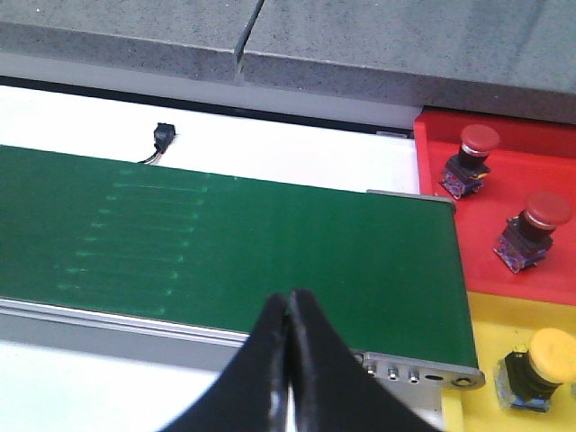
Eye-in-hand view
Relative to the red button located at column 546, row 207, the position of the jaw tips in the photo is lower.
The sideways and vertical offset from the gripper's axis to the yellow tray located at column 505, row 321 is 18.6 centimeters right and 16.0 centimeters down.
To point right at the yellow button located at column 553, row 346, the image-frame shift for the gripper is down.
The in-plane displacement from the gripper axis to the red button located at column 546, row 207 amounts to 22.0 centimeters right and 6.6 centimeters down.
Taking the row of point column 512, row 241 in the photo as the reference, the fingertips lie below it.
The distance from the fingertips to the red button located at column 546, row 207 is 34.9 centimeters.
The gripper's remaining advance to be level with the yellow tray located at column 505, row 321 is 23.2 centimeters.
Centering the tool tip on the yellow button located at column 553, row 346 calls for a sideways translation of 17.5 centimeters right.
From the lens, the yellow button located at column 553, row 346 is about 30.0 centimeters away.
